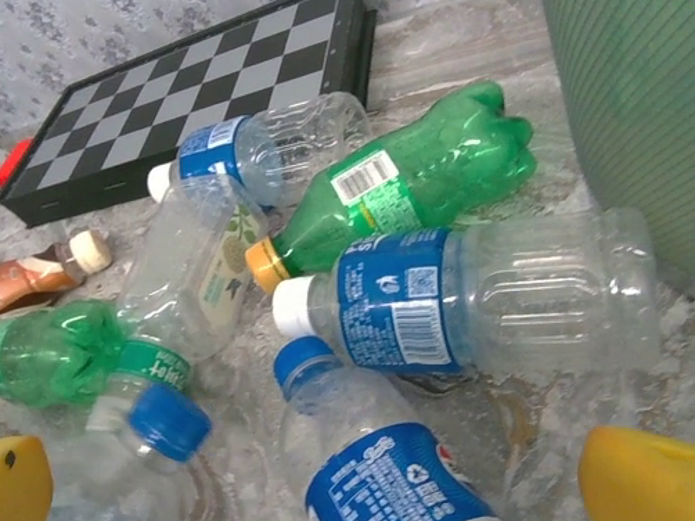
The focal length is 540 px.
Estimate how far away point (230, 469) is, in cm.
27.2
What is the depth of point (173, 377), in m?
0.285
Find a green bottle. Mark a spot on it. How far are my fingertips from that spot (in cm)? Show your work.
Where the fingertips would meet: at (315, 459), depth ≈ 9.3 cm
Green bottle: at (418, 186), depth ≈ 26.1 cm
Ahead = object depth − fingertip depth = 26.1 − 9.3 = 16.8 cm
Right of the fingertips ≈ 5.2 cm
Down from the fingertips ≈ -6.8 cm
Distance = √(ahead² + right² + down²) = √(16.8² + 5.2² + (-6.8)²) = 18.9 cm
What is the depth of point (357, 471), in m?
0.184
